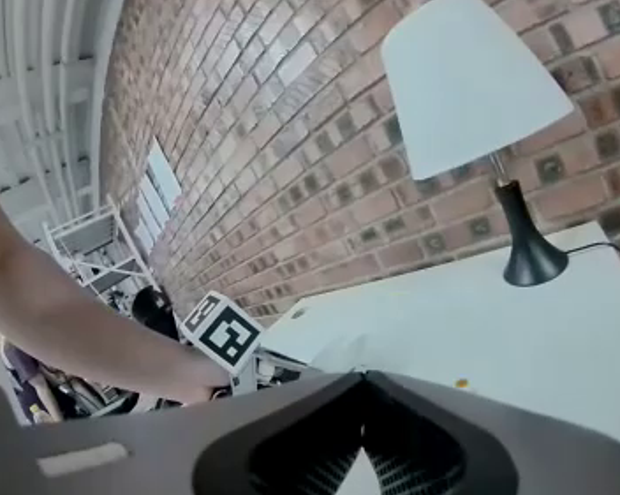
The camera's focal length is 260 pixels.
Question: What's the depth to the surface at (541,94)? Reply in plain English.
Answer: Estimated at 16.5 cm.

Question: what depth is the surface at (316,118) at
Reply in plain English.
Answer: Around 55.9 cm.

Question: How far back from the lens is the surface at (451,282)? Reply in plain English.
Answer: About 41.6 cm from the camera.

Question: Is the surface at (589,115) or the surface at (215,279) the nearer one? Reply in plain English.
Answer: It looks like the surface at (589,115) is nearer.

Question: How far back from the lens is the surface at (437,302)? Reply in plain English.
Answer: Close to 39.1 cm.

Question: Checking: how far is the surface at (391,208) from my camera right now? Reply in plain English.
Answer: It's about 53.7 cm away.

